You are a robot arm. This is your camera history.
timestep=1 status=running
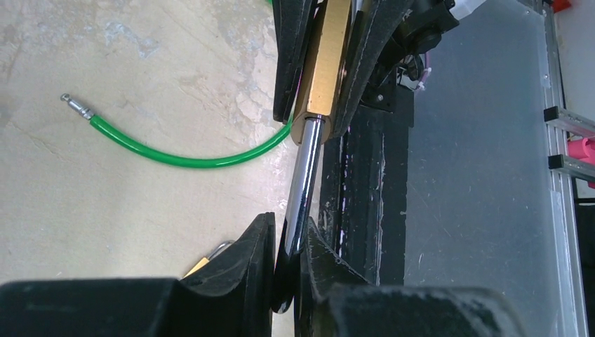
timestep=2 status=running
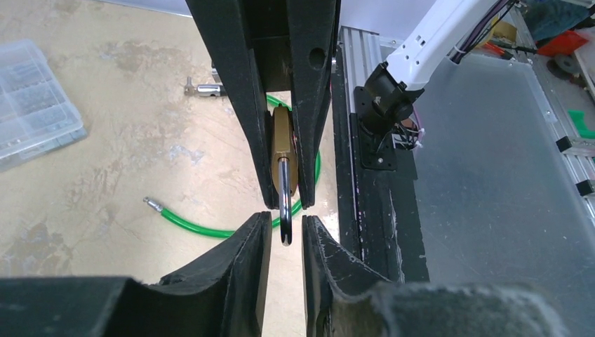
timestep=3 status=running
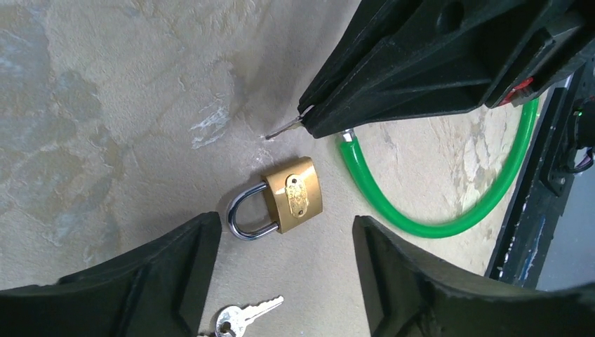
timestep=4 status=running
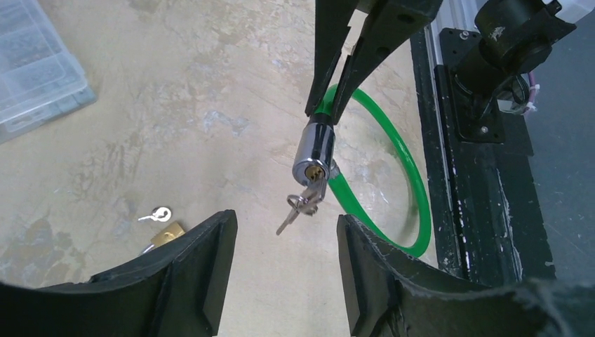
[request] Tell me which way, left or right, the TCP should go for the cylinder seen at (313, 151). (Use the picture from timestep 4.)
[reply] In the photo, the cylinder seen at (313, 151) is found to the right of the gripper.
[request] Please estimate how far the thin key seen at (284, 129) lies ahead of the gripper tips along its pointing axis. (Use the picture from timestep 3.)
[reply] Moving straight along its axis, the tool tip reaches the level of the thin key seen at (284, 129) after 0.053 m.
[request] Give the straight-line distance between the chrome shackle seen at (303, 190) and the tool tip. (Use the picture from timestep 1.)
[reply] The distance separating the chrome shackle seen at (303, 190) from the fingertips is 0.047 m.
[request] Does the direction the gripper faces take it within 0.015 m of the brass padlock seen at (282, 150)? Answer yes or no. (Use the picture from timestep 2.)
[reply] no
